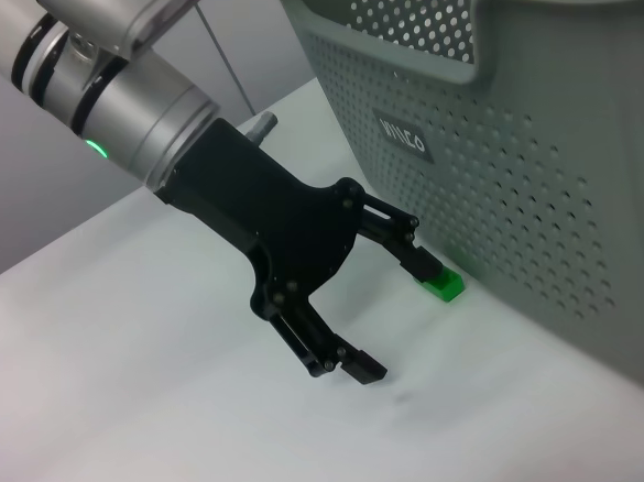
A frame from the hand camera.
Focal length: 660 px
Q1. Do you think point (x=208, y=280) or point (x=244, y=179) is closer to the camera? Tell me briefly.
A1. Point (x=244, y=179) is the nearer one.

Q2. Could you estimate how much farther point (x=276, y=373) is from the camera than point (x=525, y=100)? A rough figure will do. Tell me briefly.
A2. by 7 inches

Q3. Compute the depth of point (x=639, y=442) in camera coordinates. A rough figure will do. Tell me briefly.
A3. That's 11 inches.

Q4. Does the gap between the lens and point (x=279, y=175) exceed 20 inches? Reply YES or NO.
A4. NO

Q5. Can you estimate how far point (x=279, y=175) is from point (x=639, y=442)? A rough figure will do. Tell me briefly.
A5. Approximately 8 inches.

